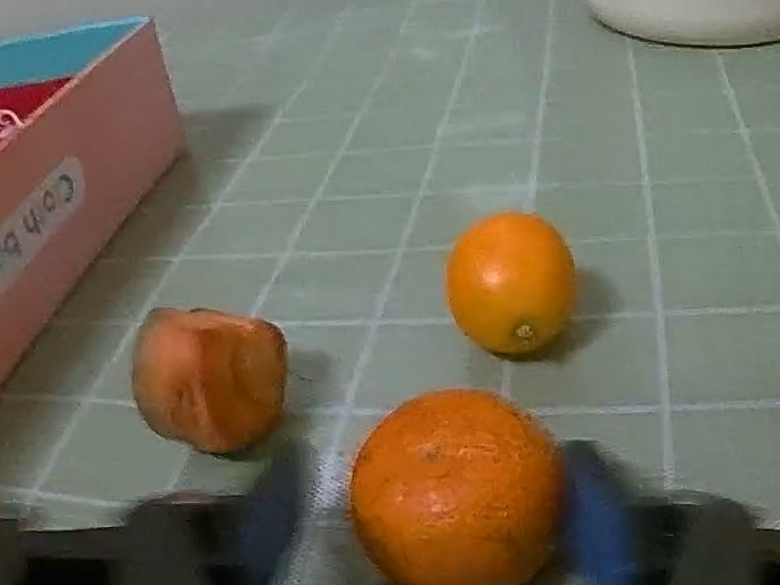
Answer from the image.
Operator: Please tell me the depth of the small kumquat-like fruit @ (511, 285) as seen from the camera. Round it. Tell me briefly.
Robot: About 19 cm.
Operator: Ignore everything else; how wide is the small kumquat-like fruit @ (511, 285)? Round it. Tell me briefly.
Robot: Around 3 cm across.
Operator: Between the colourful open box @ (16, 245) and the small kumquat-like fruit @ (511, 285), how far is it? Round it. Tell me briefly.
Robot: They're about 15 cm apart.
